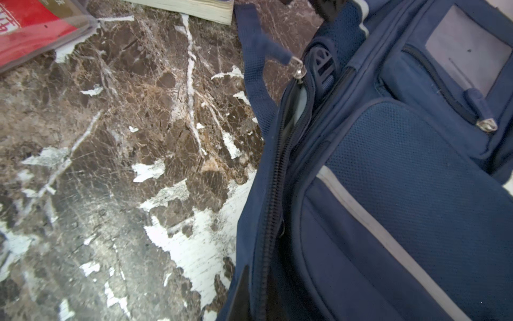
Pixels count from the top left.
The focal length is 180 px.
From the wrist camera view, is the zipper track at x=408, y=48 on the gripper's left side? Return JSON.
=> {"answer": false}
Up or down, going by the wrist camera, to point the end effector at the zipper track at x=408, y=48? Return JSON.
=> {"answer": "up"}
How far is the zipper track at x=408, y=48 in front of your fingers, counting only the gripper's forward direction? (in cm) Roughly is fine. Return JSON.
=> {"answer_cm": 12}
